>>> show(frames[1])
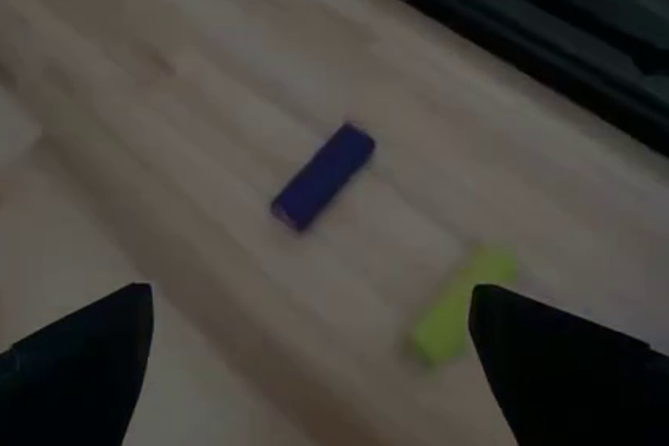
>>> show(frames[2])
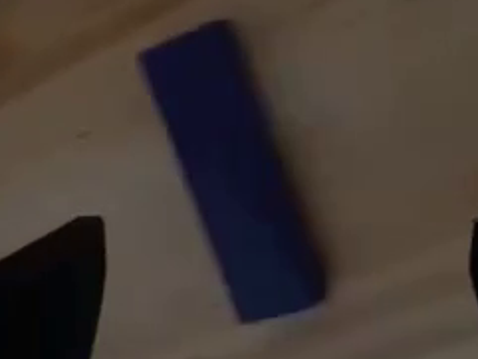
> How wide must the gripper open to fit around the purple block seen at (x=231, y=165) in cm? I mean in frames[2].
2.4 cm
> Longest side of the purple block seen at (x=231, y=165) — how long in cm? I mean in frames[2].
7.3 cm
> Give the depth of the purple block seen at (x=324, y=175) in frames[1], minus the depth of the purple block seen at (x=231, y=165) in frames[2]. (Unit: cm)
15.9 cm
